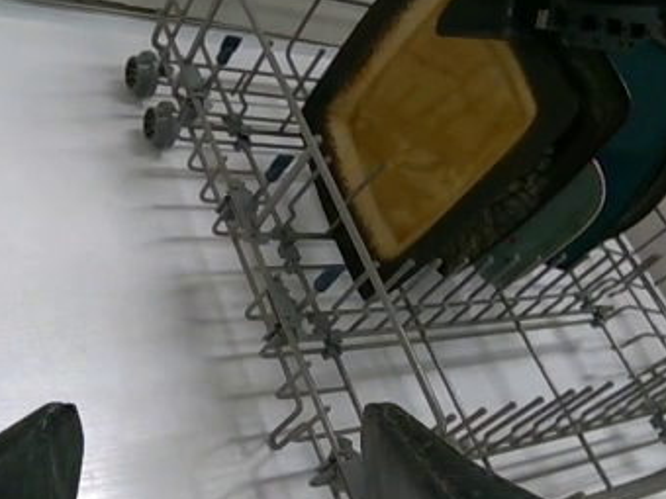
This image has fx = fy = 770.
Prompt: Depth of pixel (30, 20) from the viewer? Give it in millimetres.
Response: 601

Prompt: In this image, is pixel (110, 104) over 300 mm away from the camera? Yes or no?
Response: Yes

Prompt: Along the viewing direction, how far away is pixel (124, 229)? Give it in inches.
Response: 20.7

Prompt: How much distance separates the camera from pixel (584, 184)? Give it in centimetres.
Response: 55.5

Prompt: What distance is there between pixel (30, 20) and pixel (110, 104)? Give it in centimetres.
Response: 9.5

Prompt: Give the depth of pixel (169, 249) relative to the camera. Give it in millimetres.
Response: 539

